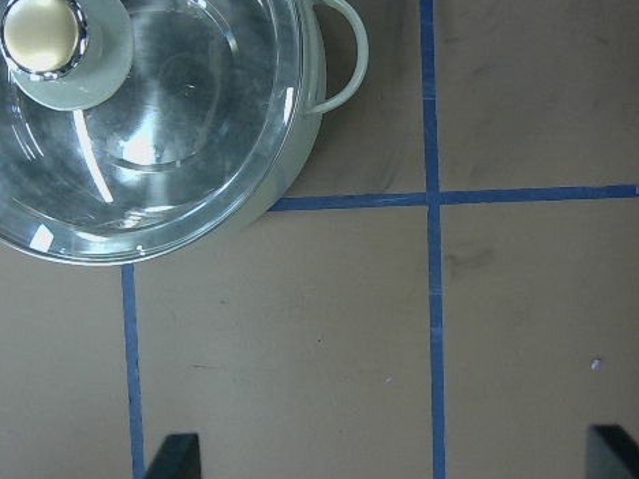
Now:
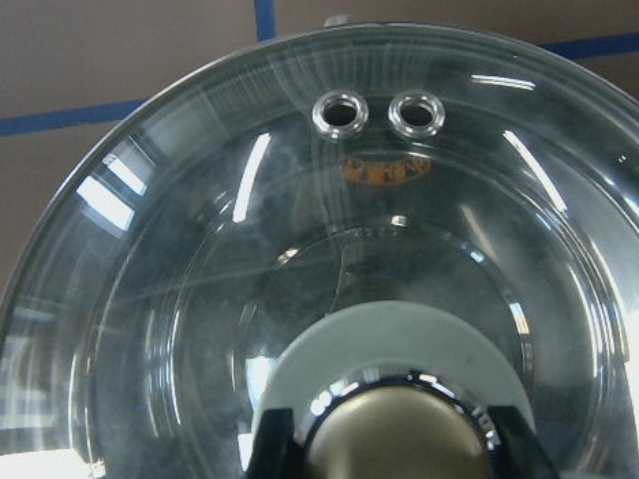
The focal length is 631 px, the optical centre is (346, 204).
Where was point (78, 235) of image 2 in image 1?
out of view
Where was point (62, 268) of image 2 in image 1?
out of view
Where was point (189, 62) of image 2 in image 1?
out of view
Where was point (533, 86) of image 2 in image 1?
out of view
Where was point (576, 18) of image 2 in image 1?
out of view
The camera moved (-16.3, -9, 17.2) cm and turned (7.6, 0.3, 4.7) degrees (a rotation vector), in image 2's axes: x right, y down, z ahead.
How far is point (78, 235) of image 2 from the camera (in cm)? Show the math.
Match in image 1: out of view, so can't triangulate
Depth ~ 19.8 cm
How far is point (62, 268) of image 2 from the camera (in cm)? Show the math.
Match in image 1: out of view, so can't triangulate
Depth ~ 19.6 cm
